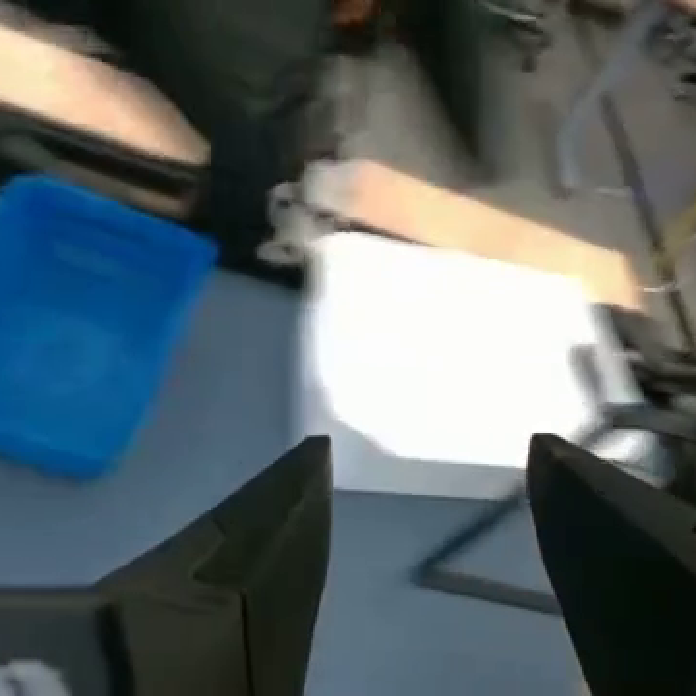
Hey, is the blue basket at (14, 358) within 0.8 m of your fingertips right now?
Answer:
Yes.
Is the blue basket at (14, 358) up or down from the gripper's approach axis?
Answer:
Down.
